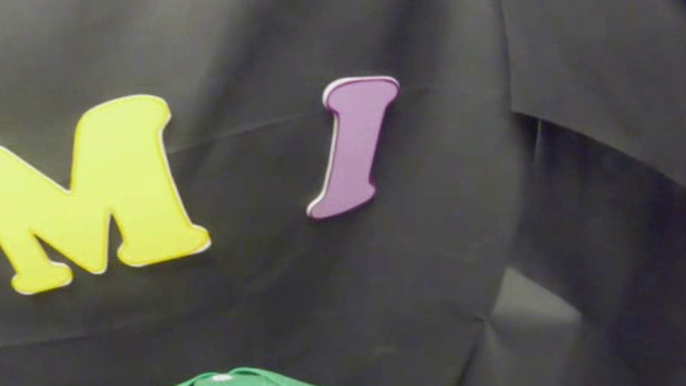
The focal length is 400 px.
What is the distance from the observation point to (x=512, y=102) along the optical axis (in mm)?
630

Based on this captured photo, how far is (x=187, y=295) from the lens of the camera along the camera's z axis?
2.141ft

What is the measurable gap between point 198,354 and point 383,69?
737 millimetres

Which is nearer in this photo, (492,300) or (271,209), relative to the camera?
(271,209)

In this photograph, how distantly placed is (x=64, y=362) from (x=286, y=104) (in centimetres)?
73.4

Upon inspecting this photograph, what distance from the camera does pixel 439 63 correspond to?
614 millimetres

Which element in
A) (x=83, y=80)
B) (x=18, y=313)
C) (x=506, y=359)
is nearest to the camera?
(x=83, y=80)

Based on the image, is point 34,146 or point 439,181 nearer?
point 34,146

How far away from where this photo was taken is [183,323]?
0.700 m

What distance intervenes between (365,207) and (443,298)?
32.1 centimetres

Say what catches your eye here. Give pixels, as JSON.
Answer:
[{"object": "separate cloth panel", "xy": [635, 342]}]

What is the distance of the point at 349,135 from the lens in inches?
24.28

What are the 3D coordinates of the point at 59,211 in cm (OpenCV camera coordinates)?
(-38.9, 1.5, 46.5)

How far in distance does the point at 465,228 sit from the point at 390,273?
20.5 cm

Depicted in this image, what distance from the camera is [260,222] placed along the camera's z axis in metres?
0.636

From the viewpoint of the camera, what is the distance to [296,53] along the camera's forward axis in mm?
518

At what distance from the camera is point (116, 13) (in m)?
0.393

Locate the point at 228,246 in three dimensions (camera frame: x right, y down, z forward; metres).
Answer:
(-0.186, 0.099, 0.635)
